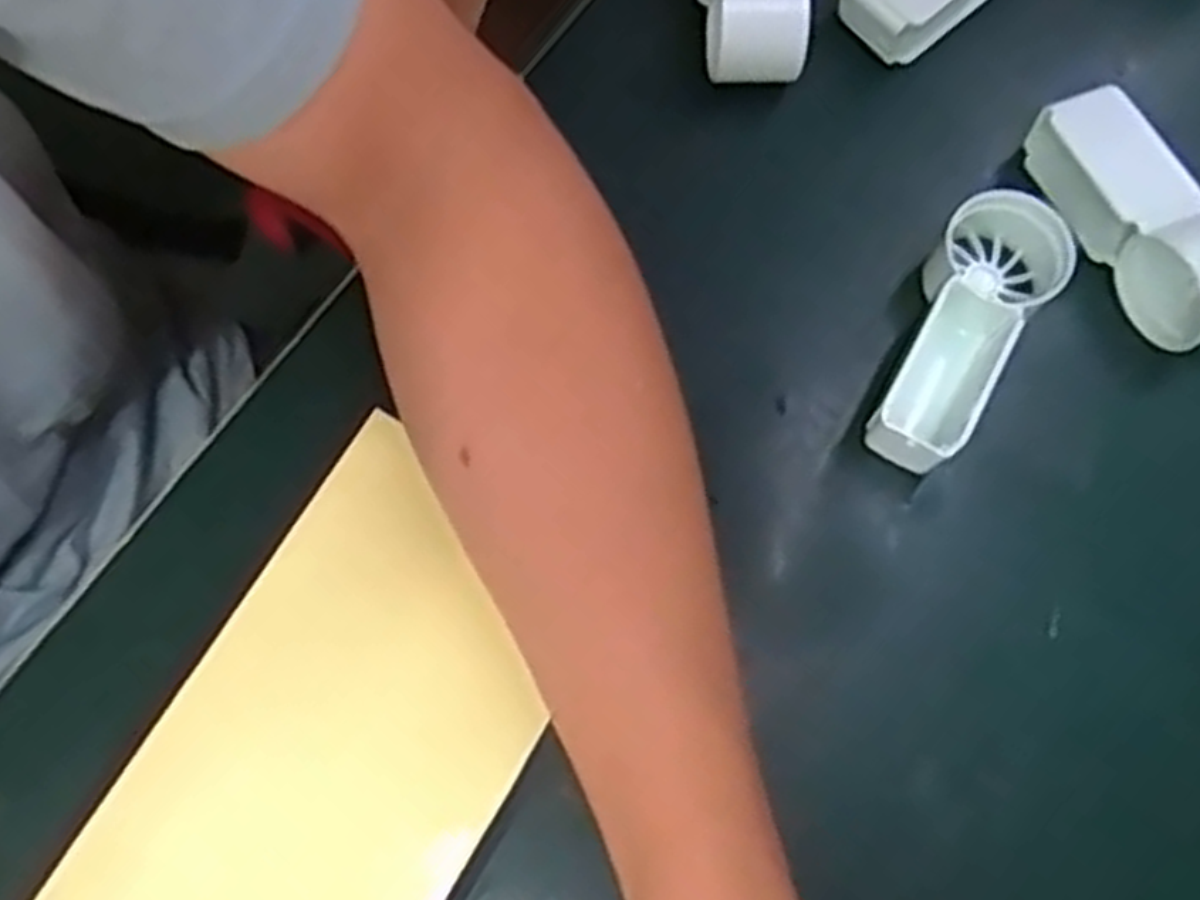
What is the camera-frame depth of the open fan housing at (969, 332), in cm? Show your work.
Edge pixels: (1039, 198), (877, 457)
True size parallel to the image plane: about 10.0 cm
Apparent size = sqrt((1039 - 877)^2 + (457 - 198)^2) = 305 px
Focal length: about 1130 px
Distance from the camera = focal length * true size / apparent size = 1130 * 10.0 / 305 = 37.0 cm
